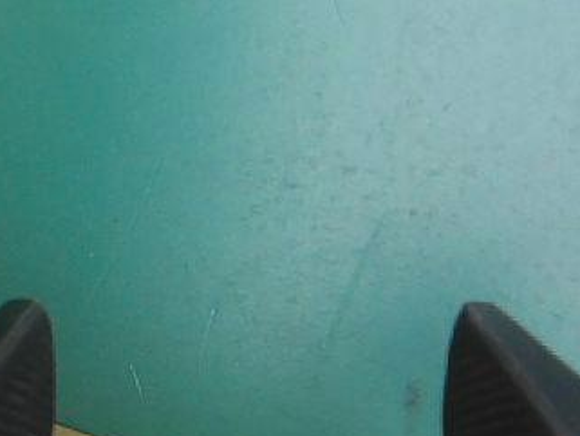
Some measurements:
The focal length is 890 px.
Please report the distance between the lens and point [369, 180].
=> 310 mm
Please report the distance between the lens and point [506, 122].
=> 303 mm
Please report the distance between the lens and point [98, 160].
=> 329 mm
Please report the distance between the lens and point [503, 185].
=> 302 mm
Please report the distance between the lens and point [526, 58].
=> 303 mm
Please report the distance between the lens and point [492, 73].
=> 305 mm
